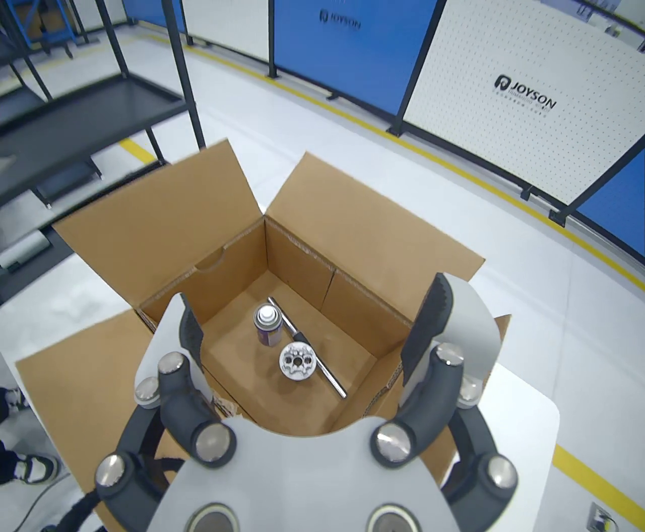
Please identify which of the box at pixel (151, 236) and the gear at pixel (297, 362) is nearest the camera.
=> box
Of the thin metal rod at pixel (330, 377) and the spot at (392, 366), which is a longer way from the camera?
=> thin metal rod at pixel (330, 377)
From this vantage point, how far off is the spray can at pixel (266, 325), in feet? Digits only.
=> 1.2
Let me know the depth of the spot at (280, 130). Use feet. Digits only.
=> 6.4
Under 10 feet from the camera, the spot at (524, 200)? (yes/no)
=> yes
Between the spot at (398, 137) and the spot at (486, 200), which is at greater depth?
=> spot at (398, 137)
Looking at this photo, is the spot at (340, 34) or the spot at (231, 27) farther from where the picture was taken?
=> spot at (231, 27)
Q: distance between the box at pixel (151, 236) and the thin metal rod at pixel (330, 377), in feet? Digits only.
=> 1.1
